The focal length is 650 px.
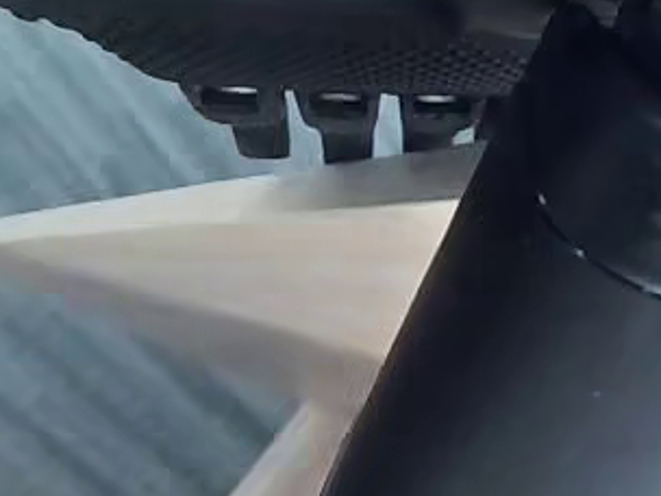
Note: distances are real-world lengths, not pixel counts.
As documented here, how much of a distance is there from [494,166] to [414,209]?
0.273 feet

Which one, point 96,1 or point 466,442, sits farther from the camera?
point 96,1

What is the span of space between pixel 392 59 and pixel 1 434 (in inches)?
27.88

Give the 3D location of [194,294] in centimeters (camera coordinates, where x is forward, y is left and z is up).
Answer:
(28.0, 5.5, -2.0)

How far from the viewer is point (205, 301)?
276 mm

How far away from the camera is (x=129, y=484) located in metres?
0.741

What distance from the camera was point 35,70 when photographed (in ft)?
2.304

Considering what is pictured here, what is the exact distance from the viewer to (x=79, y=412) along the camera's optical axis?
28.26 inches

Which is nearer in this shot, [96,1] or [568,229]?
[568,229]

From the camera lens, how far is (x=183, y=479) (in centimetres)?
77.8

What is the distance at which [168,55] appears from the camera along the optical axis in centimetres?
7.9

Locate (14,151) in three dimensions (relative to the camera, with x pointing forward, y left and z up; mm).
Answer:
(689, 295, 89)

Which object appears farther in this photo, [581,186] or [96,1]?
[96,1]

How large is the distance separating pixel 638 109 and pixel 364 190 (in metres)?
0.110

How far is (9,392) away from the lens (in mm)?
683

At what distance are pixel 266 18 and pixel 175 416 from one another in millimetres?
759

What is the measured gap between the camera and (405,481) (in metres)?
0.048

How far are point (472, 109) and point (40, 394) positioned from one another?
26.96 inches

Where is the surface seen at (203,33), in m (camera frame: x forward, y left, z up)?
(0.071, 0.013, 0.022)

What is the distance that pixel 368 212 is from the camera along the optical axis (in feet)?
0.493
